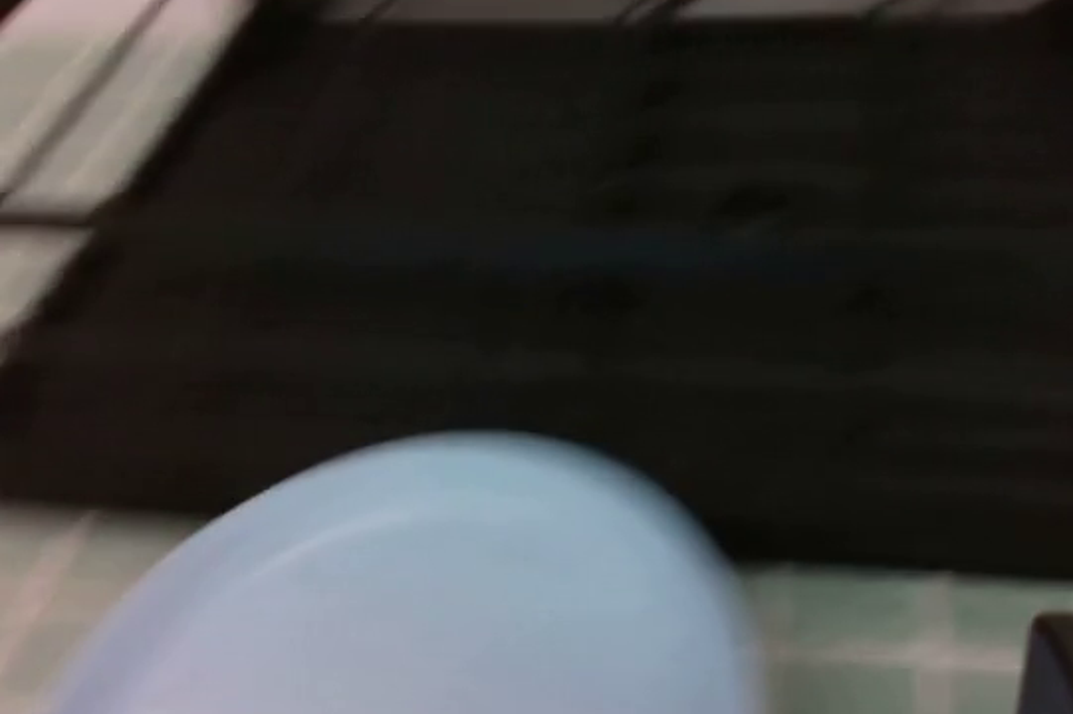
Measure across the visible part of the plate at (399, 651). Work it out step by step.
Actual span ≈ 18.7 cm
Edge pixels: (98, 630), (744, 630)
Span in the image = 744 − 98 = 646 px
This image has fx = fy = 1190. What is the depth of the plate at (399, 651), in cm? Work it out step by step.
Depth = focal length × actual span ÷ span in the image = 1190 × 18.7 ÷ 646 = 34.4 cm
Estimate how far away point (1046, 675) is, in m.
0.11
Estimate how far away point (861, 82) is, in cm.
53.4
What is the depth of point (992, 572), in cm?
37.1
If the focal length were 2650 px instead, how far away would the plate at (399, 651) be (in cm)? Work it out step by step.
Depth = focal length × actual span ÷ span in the image = 2650 × 18.7 ÷ 646 = 76.7 cm
